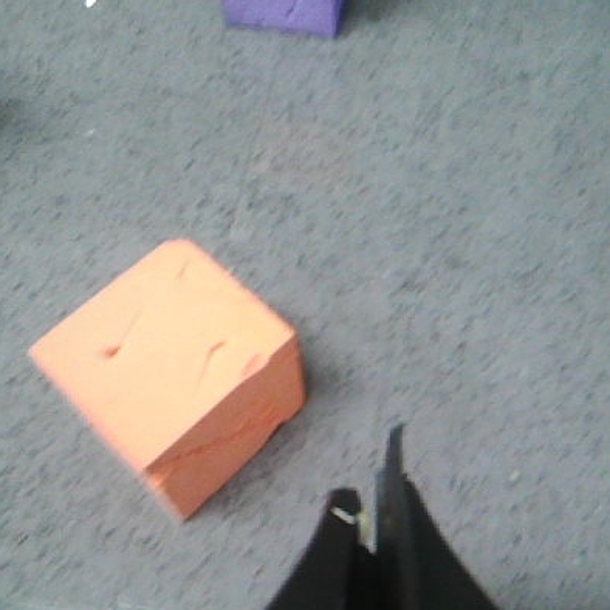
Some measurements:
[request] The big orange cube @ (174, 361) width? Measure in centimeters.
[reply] 8.0
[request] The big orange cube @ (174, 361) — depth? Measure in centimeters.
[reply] 24.3
